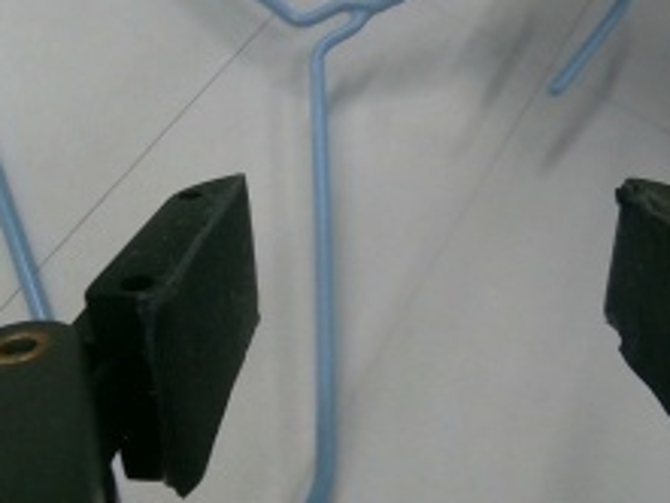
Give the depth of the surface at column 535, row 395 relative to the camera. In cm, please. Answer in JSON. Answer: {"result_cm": 18.0}
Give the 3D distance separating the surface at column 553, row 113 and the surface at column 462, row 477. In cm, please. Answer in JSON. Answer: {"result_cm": 12.9}
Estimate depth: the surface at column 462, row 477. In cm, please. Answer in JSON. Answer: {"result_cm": 16.8}
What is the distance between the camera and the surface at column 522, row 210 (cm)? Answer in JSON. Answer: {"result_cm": 20.7}
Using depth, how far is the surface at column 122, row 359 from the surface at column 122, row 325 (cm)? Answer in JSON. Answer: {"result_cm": 0.4}
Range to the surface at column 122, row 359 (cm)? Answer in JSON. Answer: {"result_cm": 8.1}
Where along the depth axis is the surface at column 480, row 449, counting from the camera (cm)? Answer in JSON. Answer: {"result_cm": 17.2}
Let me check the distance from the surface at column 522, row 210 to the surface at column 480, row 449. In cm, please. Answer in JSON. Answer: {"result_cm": 7.8}
